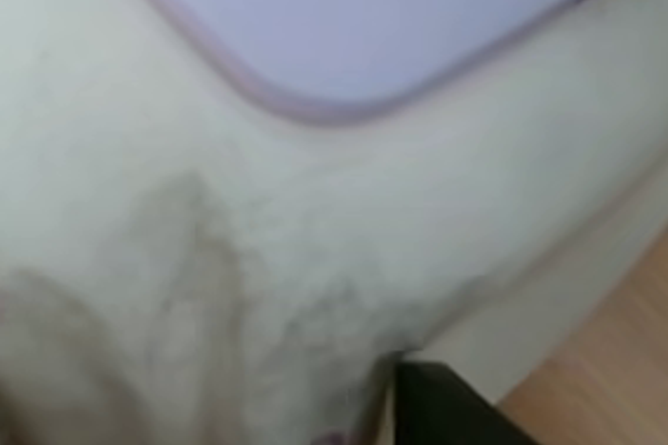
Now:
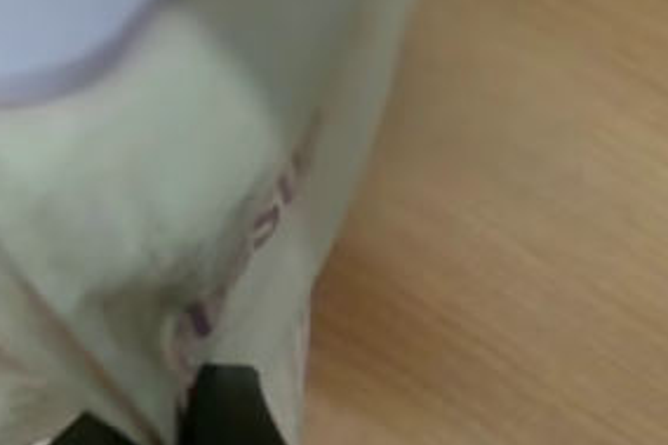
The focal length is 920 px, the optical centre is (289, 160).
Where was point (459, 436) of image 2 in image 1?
out of view
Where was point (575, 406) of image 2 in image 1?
out of view
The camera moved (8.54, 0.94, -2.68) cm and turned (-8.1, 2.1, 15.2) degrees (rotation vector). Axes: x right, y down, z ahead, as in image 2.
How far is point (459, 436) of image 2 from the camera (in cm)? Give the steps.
In image 1: out of view, so can't triangulate
Depth by eye: about 18.5 cm
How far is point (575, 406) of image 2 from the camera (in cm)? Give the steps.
In image 1: out of view, so can't triangulate
Depth by eye: about 18.8 cm
